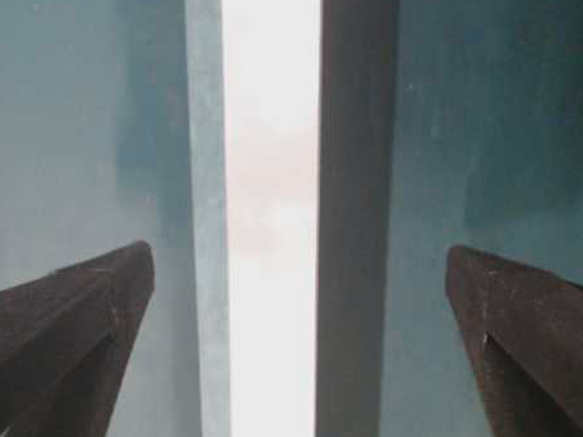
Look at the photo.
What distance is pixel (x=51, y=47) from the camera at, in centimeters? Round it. 17 cm.
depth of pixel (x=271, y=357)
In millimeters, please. 192 mm.
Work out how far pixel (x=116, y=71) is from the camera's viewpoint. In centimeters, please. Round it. 17 cm.
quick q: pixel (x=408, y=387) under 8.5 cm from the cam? Nope.
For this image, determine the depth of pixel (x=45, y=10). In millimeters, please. 170 mm.
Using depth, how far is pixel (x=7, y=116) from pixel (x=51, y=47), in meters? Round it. 0.02 m.
